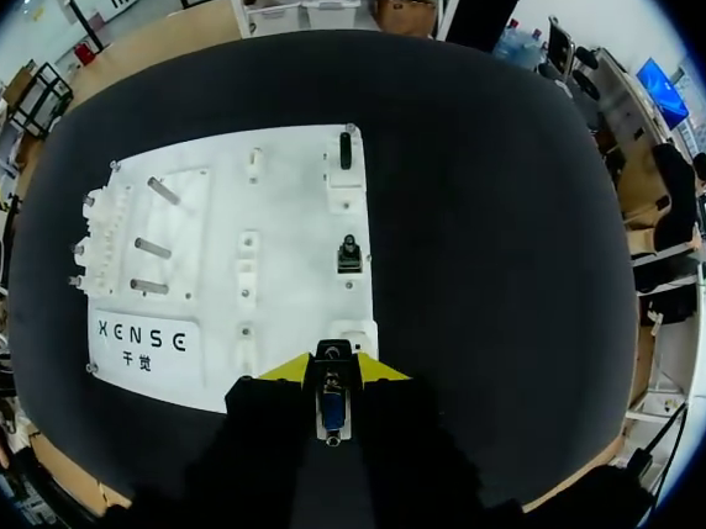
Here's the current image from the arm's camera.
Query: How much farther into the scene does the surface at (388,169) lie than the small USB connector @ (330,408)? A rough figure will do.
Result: 13 centimeters
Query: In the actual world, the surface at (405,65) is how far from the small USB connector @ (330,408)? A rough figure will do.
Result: 36 centimeters
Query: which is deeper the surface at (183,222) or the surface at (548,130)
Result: the surface at (548,130)
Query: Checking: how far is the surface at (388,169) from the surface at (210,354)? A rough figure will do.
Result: 22 centimeters
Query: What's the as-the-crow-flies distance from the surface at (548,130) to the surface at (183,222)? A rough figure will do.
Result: 46 centimeters
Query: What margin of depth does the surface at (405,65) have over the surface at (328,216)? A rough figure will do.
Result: 5 centimeters
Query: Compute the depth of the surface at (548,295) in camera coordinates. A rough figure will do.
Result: 21 centimeters
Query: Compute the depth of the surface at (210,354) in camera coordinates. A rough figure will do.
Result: 17 centimeters
